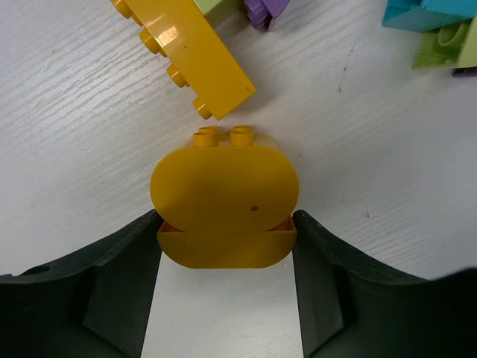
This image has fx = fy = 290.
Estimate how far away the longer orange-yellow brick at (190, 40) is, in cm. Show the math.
True span ≈ 1.9 cm
Edges: (168, 57), (210, 25)
Span in the image = √((210 − 168)² + (57 − 25)²) = 53 px
Distance from the camera = focal length × true span / span in the image = 290 × 1.9 / 53 = 10.4 cm
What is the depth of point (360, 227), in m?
0.16
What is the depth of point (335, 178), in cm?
15.0
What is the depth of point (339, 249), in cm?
9.4
